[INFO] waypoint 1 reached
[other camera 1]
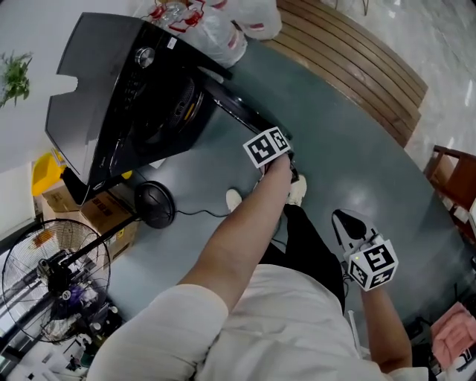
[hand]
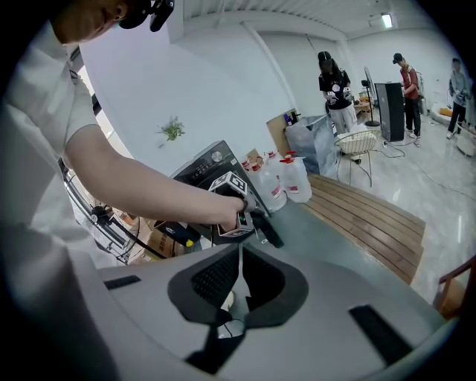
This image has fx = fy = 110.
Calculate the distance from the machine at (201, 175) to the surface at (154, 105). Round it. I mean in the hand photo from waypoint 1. around 47 inches
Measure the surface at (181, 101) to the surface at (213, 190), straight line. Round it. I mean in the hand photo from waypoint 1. around 56 inches
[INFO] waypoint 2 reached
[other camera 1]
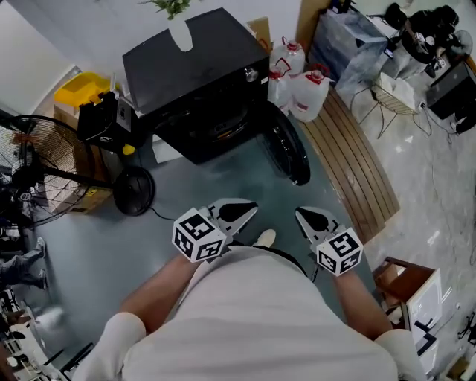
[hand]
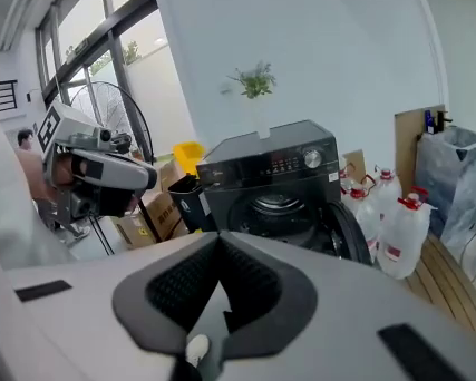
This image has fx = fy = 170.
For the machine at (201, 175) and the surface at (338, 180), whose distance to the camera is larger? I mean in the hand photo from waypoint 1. the surface at (338, 180)
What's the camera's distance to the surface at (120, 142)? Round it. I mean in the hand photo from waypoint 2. around 34 inches
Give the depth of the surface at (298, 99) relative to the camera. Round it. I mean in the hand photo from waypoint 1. around 65 inches
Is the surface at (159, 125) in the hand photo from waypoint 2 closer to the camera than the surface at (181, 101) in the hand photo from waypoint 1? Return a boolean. false
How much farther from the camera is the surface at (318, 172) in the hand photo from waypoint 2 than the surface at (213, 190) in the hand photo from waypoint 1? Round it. 14 inches
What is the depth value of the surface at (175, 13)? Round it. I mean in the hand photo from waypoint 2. around 35 inches
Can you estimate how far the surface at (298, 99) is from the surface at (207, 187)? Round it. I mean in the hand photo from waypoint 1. around 91 inches
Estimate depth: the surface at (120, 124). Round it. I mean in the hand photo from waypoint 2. around 72 inches
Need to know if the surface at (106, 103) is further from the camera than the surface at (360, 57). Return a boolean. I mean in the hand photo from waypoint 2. true
